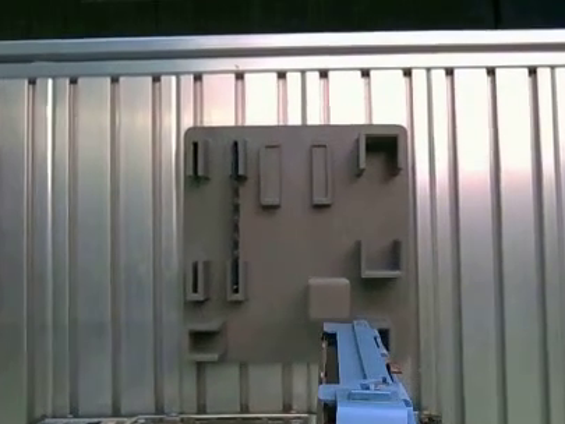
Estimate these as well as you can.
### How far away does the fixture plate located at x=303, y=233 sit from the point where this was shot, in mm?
roughly 504 mm

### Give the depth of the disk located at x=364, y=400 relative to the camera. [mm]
roughly 148 mm

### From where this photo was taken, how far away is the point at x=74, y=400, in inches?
roughly 20.4 in

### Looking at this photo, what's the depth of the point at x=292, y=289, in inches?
roughly 19.8 in

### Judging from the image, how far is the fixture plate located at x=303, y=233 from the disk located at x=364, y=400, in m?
roughly 0.357 m

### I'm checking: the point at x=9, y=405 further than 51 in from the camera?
no

